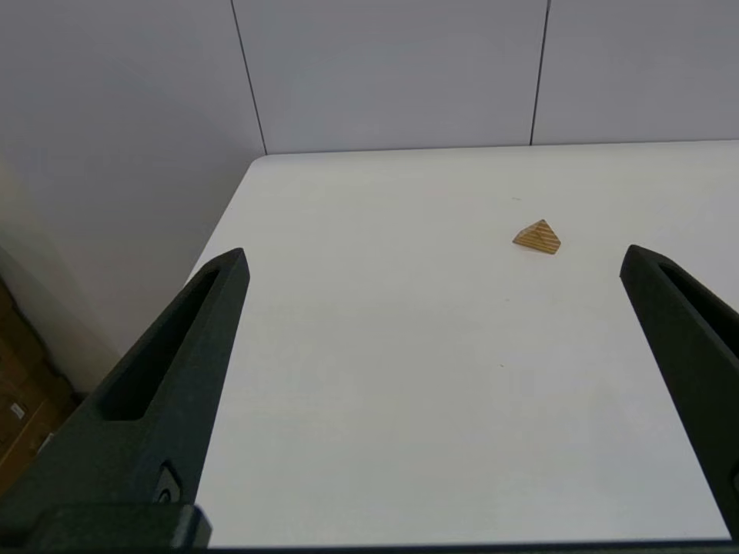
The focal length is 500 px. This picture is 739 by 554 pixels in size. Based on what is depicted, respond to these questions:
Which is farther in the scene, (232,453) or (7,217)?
(7,217)

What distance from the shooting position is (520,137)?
2.326 feet

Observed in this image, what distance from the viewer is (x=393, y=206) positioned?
60.9 centimetres

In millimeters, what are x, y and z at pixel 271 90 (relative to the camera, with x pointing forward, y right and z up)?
(688, -132, 254)

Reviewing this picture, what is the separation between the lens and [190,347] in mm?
88

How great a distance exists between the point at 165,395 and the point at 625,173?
0.686 m

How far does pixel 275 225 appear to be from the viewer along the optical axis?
1.956 ft

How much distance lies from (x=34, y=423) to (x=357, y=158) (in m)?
0.885

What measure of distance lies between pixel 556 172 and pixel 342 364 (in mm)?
411

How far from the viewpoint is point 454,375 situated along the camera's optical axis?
1.321ft

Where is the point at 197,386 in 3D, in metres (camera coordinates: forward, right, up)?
(0.089, -0.030, -0.019)

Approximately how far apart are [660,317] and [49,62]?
2.640 feet

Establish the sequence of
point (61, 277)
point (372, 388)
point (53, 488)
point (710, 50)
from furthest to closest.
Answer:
point (61, 277) > point (710, 50) > point (372, 388) > point (53, 488)

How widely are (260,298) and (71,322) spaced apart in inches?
27.52

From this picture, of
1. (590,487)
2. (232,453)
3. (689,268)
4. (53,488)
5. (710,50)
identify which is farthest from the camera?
(710,50)

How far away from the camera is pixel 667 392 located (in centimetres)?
37.1

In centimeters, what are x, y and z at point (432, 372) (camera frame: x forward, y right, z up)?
(40.8, 5.2, -7.9)

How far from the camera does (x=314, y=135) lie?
72.6 cm

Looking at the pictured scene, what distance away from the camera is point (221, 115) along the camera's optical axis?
0.713 m

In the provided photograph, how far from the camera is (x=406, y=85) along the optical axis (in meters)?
0.672

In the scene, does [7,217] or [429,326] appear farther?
[7,217]

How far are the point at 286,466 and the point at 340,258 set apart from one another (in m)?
0.240

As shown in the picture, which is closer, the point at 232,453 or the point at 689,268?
the point at 232,453
